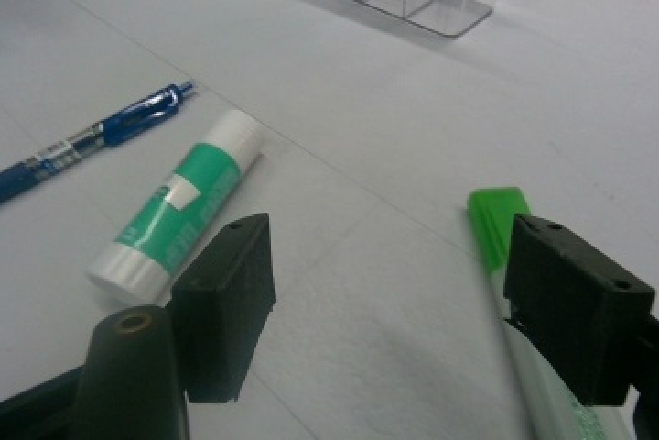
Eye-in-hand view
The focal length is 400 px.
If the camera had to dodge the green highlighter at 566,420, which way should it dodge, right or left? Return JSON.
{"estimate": "left"}
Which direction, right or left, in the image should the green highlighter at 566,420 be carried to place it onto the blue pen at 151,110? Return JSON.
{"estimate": "left"}
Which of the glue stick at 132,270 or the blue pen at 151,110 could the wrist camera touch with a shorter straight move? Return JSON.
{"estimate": "the glue stick"}
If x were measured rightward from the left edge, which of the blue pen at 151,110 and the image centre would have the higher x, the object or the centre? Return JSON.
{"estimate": "the centre"}
